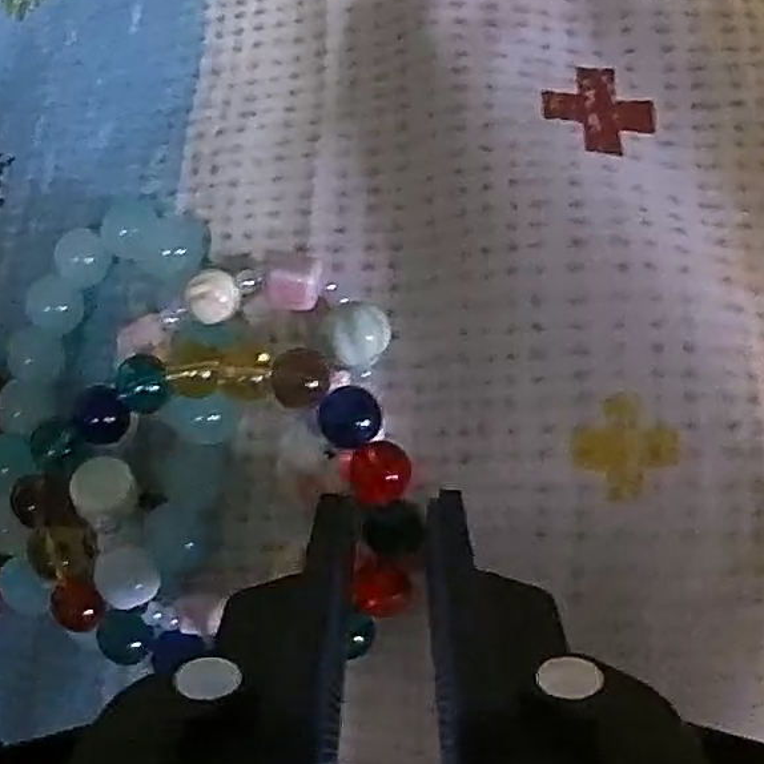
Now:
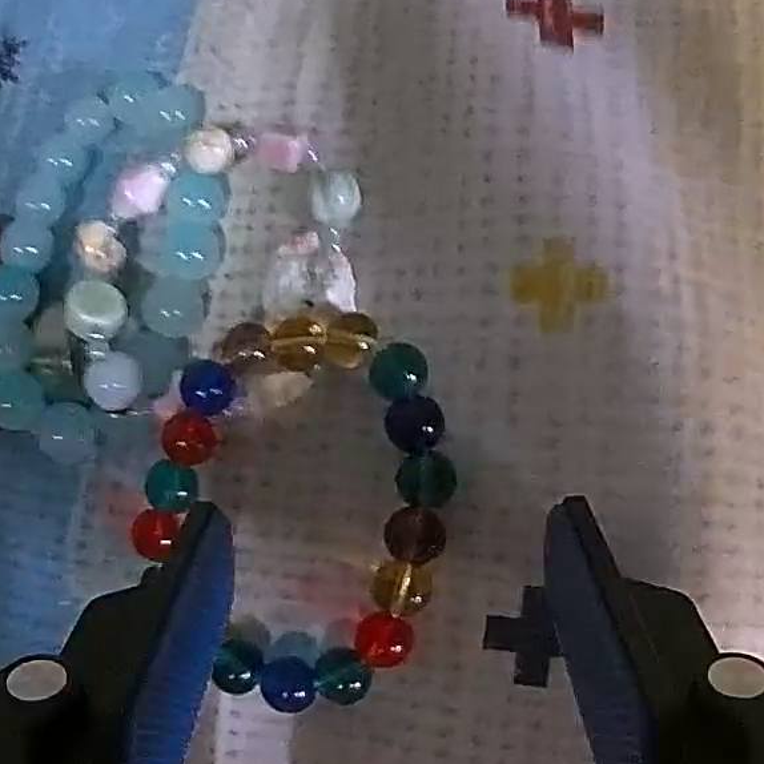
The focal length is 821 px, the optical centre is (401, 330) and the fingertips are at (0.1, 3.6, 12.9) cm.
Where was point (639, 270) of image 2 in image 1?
[714, 425]
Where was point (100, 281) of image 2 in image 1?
[108, 457]
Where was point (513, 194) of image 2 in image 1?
[568, 345]
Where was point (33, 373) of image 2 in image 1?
[44, 559]
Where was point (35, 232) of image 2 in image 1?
[33, 392]
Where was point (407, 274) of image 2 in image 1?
[450, 435]
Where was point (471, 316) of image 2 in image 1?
[527, 483]
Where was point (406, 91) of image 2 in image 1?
[435, 214]
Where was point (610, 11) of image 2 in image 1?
[660, 98]
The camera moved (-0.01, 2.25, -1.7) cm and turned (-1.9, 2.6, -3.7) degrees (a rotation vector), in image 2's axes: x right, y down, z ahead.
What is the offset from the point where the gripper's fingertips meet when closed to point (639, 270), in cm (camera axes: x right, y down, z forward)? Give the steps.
Match in image 1: (714, 425)
Lens distortion: noticeable, but triangulation still works here
Without the rotation = (714, 425) rotated by (1.9, -2.6, 3.7) degrees = (665, 415)
Disparity in y = 415 − 270 = 145 px
Pixels from centre = 415 − 330 = 85 px
Depth = (focal length × move down − pixels from centre × move ahead) ÷ disparity = (821 × 2.25 − 85 × (-1.7)) ÷ 145 = (1847.25 − (-144.5)) ÷ 145 = 1991.75 ÷ 145 = 13.7 cm
Right of the camera = (x − centre x) × depth ÷ focal length = (639 − 401) × 13.7 ÷ 821 = 4.0 cm
Down from the camera = (y − centre y) × depth ÷ focal length = (270 − 330) × 13.7 ÷ 821 = -1.0 cm
Offset = (right, down, depth) − fingertips = (4.0, -1.0, 13.7) − (0.1, 3.6, 12.9) = (3.9, -4.6, 0.8) cm
Is that point where the fingertips would close? no
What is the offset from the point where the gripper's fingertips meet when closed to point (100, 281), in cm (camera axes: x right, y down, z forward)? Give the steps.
Match in image 1: (108, 457)
Lens distortion: noticeable, but triangulation still works here
Without the rotation = (108, 457) rotated by (1.9, -2.6, 3.7) degrees = (60, 411)
Disparity in y = 411 − 281 = 130 px
Pixels from centre = 411 − 330 = 81 px
Depth = (focal length × move down − pixels from centre × move ahead) ÷ disparity = (821 × 2.25 − 81 × (-1.7)) ÷ 130 = (1847.25 − (-137.7)) ÷ 130 = 1984.95 ÷ 130 = 15.3 cm
Right of the camera ≈ -5.9 cm
Down from the camera ≈ -1.0 cm
Offset = (right, down, depth) − fingertips = (-5.9, -1.0, 15.3) − (0.1, 3.6, 12.9) = (-6.0, -4.6, 2.4) cm
Is that point where the fingertips would close? no
